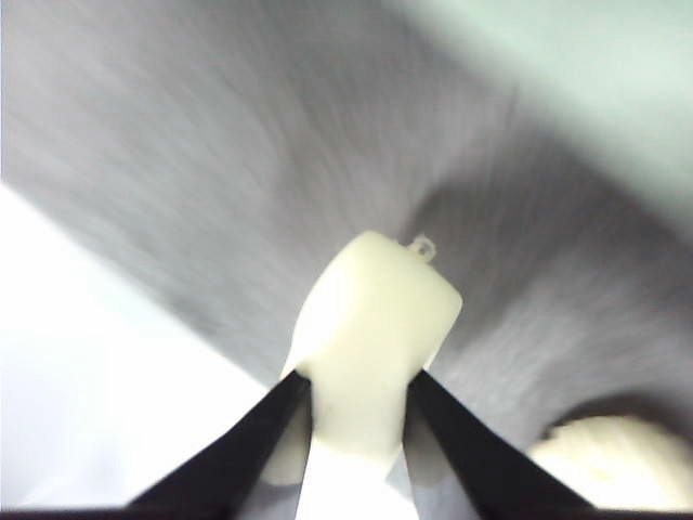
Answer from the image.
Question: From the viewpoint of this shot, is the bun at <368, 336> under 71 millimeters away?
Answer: No.

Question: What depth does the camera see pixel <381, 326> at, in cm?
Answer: The camera sees pixel <381, 326> at a depth of 11.0 centimeters.

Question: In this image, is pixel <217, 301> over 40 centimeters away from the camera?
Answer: No.

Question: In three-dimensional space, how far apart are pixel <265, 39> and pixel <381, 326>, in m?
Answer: The estimated distance from pixel <381, 326> to pixel <265, 39> is 0.102 meters.

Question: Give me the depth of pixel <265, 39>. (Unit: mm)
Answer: Looking through the camera, pixel <265, 39> is about 155 millimeters away.

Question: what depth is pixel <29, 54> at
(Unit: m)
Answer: In camera coordinates, pixel <29, 54> has a depth of 0.180 meters.

